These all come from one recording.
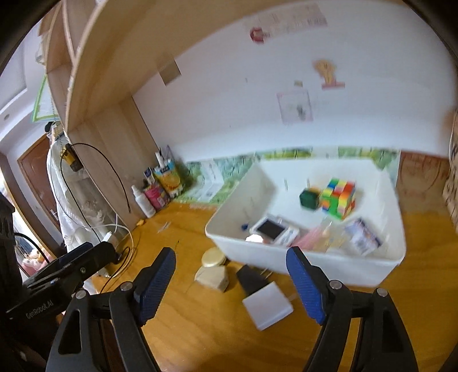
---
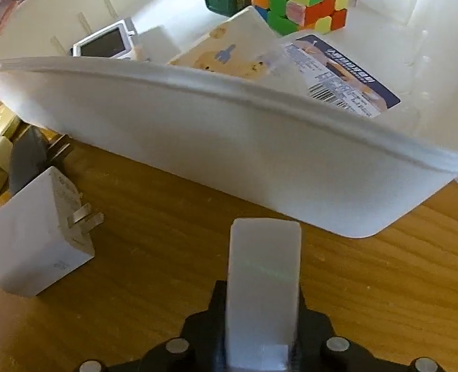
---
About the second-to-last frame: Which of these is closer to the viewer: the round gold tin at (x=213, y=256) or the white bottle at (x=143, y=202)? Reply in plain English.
From the camera's viewpoint, the closer of the round gold tin at (x=213, y=256) and the white bottle at (x=143, y=202) is the round gold tin.
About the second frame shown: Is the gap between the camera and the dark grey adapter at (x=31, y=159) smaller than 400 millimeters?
Yes.
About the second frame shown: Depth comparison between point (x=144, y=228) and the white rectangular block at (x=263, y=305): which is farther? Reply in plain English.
Given point (x=144, y=228) and the white rectangular block at (x=263, y=305), the farther one from the lens is point (x=144, y=228).
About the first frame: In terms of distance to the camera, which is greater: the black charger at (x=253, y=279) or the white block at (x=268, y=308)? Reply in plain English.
Of the black charger at (x=253, y=279) and the white block at (x=268, y=308), the one with the larger depth is the black charger.
